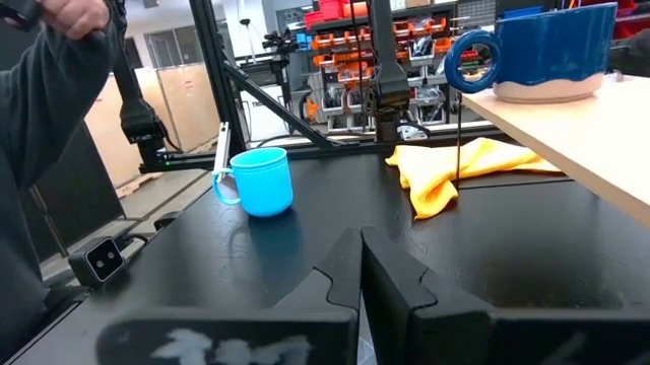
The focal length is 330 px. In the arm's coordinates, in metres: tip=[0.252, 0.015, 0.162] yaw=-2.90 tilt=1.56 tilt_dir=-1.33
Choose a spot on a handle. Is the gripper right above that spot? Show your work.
Handle: at (477, 37)
Spot straight below the gripper: below the image
Offset right in the image ≈ 0.162 m
Offset up in the image ≈ 0.295 m
Image right, in the arm's axes = (cos(yaw), sin(yaw)) = (cos(-2.90), sin(-2.90)) = (-0.971, -0.239)
Image up, in the arm's axes = (-sin(yaw), cos(yaw)) = (0.239, -0.971)
Move = offset right × image right + offset up × image up = 0.162 × (-0.971, -0.239) + 0.295 × (0.239, -0.971) = (-0.087, -0.325) m
Target = tip + move = (0.252, 0.015) + (-0.087, -0.325) = (0.165, -0.310) m
Length of the move = √((-0.087)² + (-0.325)²) = 0.336 m
Lined up (within 0.02 m)? 0.336 ≥ 0.02, so no
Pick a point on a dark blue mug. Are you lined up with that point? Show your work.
Dark blue mug: at (549, 46)
Spot straight below the gripper: below the image
Offset right in the image ≈ 0.215 m
Offset up in the image ≈ 0.252 m
Image right, in the arm's axes = (cos(yaw), sin(yaw)) = (cos(-2.90), sin(-2.90)) = (-0.971, -0.239)
Image up, in the arm's axes = (-sin(yaw), cos(yaw)) = (0.239, -0.971)
Move = offset right × image right + offset up × image up = 0.215 × (-0.971, -0.239) + 0.252 × (0.239, -0.971) = (-0.149, -0.296) m
Target = tip + move = (0.252, 0.015) + (-0.149, -0.296) = (0.103, -0.281) m
Length of the move = √((-0.149)² + (-0.296)²) = 0.331 m
Lined up (within 0.02 m)? 0.331 ≥ 0.02, so no
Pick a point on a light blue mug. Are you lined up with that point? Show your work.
Light blue mug: at (260, 172)
Spot straight below the gripper: below the image
Offset right in the image ≈ -0.122 m
Offset up in the image ≈ 0.358 m
Image right, in the arm's axes = (cos(yaw), sin(yaw)) = (cos(-2.90), sin(-2.90)) = (-0.971, -0.239)
Image up, in the arm's axes = (-sin(yaw), cos(yaw)) = (0.239, -0.971)
Move = offset right × image right + offset up × image up = -0.122 × (-0.971, -0.239) + 0.358 × (0.239, -0.971) = (0.204, -0.318) m
Target = tip + move = (0.252, 0.015) + (0.204, -0.318) = (0.456, -0.303) m
Length of the move = √(0.204² + (-0.318)²) = 0.378 m
Lined up (within 0.02 m)? 0.378 ≥ 0.02, so no
